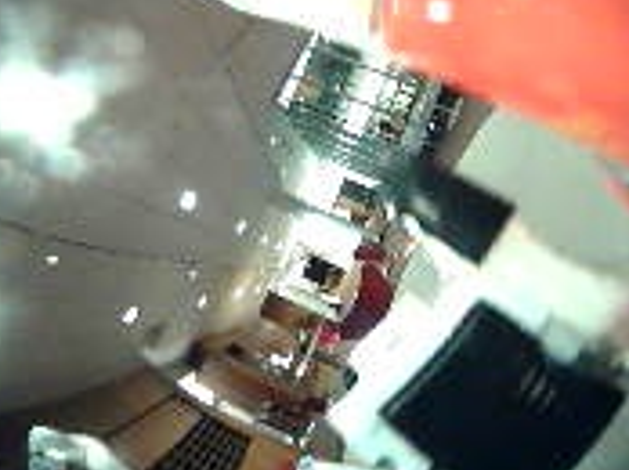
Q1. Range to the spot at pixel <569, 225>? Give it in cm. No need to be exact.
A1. 22 cm

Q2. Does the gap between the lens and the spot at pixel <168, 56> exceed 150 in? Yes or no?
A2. no

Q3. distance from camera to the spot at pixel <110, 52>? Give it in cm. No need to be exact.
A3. 152 cm

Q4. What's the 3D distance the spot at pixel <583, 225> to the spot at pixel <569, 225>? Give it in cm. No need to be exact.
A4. 2 cm

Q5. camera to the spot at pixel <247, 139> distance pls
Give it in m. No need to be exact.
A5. 3.86 m

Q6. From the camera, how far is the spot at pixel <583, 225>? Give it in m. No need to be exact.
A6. 0.20 m

